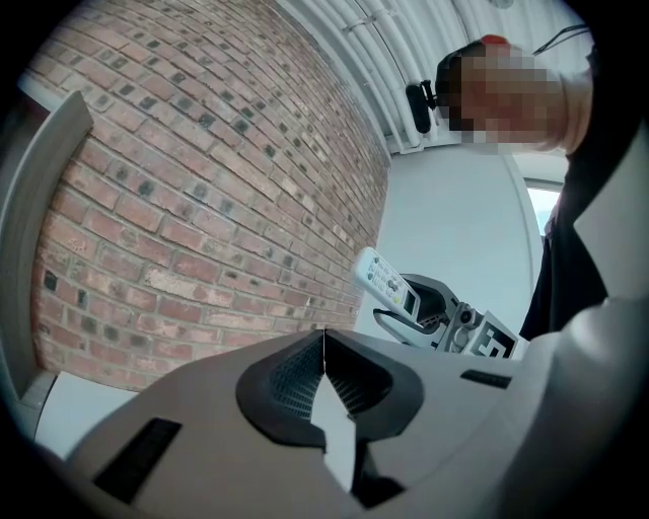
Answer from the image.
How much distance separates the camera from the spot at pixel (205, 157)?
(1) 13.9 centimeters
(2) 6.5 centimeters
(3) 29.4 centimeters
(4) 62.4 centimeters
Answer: 3
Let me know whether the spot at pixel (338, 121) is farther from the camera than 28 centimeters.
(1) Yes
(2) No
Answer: 1
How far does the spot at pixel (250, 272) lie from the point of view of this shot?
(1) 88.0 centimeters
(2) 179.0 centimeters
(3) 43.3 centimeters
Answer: 3
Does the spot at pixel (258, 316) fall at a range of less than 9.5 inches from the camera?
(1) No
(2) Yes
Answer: 1
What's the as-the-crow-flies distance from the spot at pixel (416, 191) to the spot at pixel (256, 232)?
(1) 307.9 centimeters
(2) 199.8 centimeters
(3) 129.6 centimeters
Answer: 3
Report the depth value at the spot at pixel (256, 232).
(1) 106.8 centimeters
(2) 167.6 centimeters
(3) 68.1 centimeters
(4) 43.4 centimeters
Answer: 4
